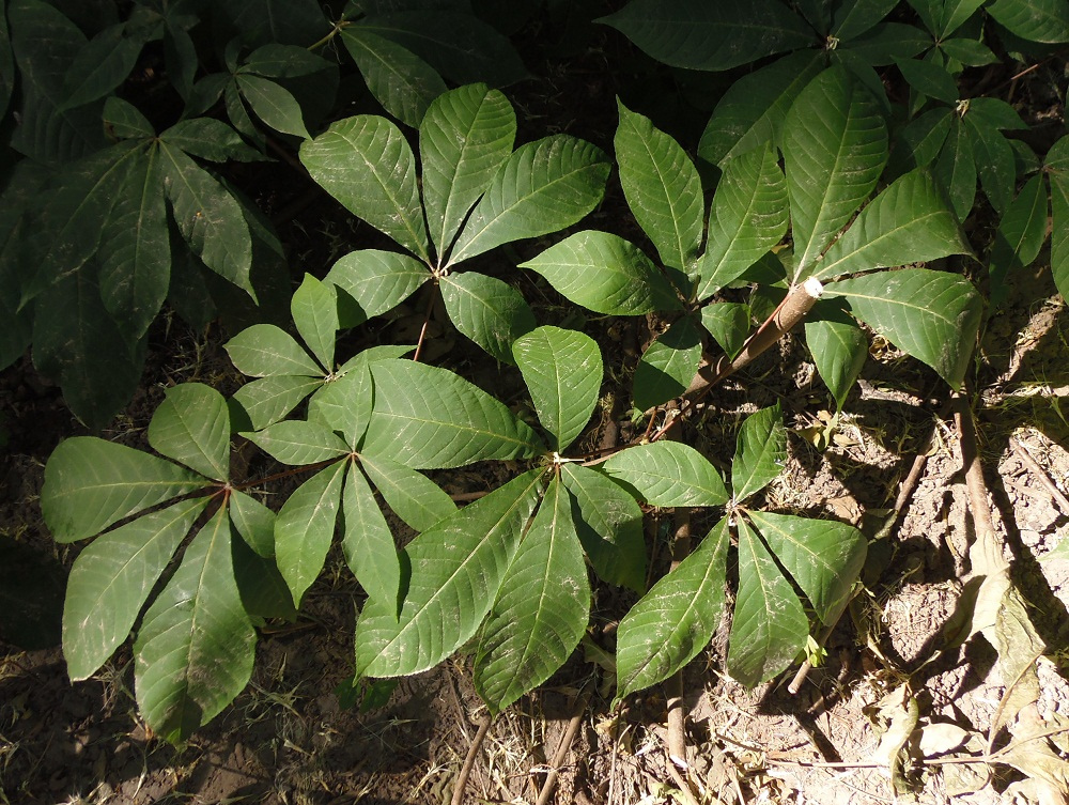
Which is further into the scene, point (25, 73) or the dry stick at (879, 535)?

dry stick at (879, 535)

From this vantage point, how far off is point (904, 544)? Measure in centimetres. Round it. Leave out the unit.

61

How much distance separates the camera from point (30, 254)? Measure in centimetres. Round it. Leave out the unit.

49

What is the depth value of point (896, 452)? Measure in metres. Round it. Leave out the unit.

0.62

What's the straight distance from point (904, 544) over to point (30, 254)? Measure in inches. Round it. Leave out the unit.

22

